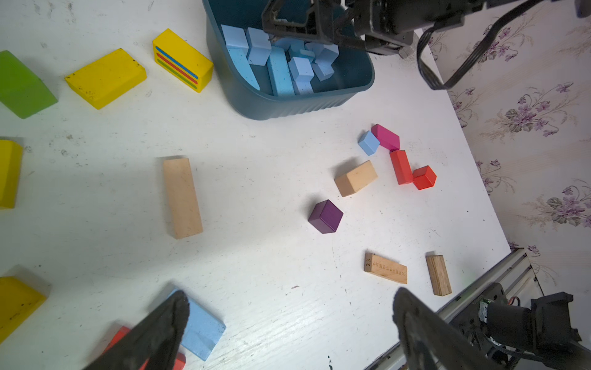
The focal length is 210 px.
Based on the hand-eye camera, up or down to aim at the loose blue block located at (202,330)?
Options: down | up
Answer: down
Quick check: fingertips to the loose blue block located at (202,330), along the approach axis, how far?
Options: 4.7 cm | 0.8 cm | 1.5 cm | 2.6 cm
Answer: 4.7 cm
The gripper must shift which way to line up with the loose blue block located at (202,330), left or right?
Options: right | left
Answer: left
